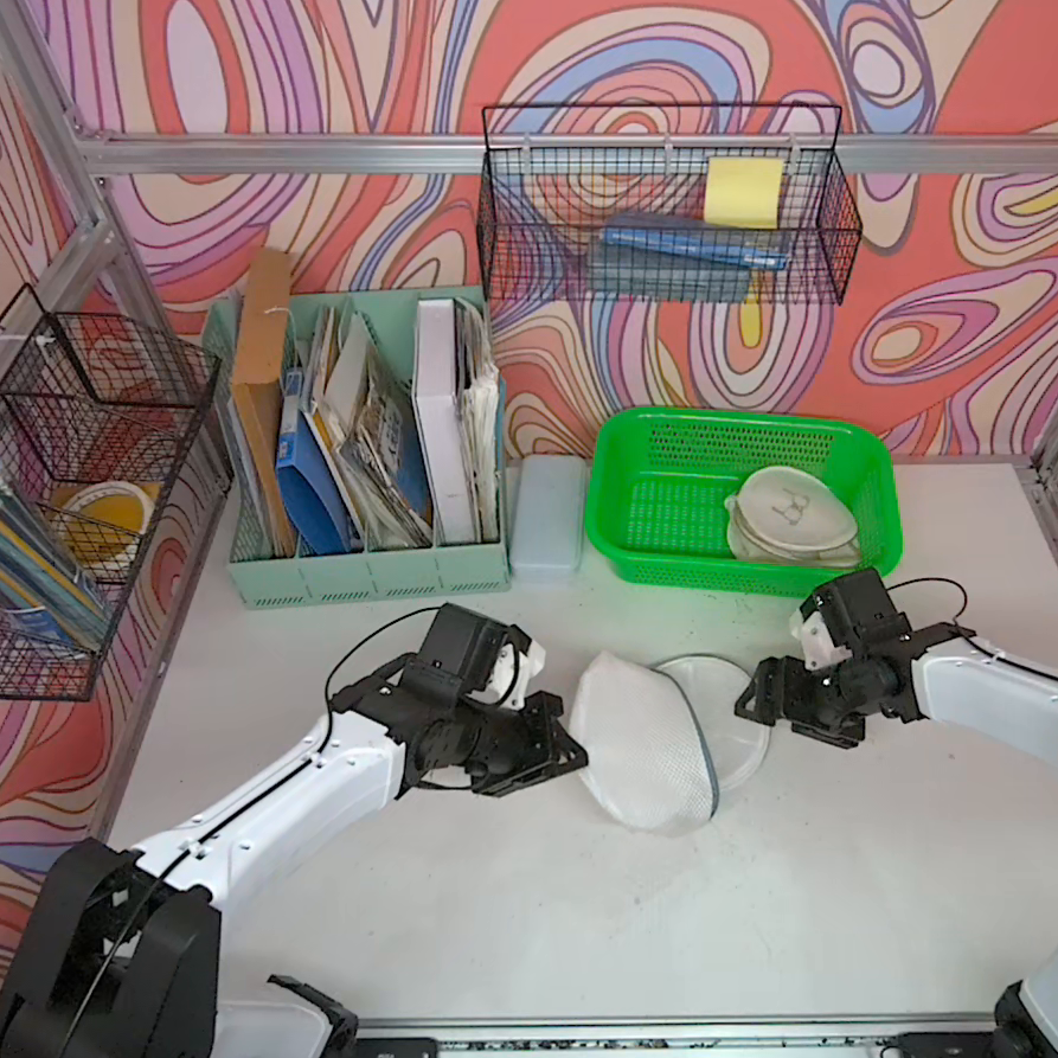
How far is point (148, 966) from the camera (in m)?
0.415
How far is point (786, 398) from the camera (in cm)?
118.8
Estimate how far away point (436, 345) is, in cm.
98.1
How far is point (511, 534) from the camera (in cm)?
111.4
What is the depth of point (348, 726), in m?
0.588
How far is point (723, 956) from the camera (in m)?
0.826
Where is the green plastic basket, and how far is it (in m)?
(659, 481), 1.201 m
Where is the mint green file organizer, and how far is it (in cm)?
(396, 436), 104.5 cm
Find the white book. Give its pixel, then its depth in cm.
(453, 383), 94.0 cm
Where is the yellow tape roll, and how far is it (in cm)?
(104, 525), 71.4 cm
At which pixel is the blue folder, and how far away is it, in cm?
(320, 514), 97.3 cm
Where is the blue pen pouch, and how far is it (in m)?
(705, 247), 0.904 m
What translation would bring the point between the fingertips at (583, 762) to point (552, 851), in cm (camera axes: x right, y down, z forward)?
-3.2, 10.4, 5.5
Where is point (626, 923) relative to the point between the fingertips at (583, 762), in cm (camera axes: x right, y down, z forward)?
4.1, 15.7, 0.7
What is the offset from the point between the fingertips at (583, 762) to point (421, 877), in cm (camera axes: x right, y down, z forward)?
-16.1, 12.2, 3.1
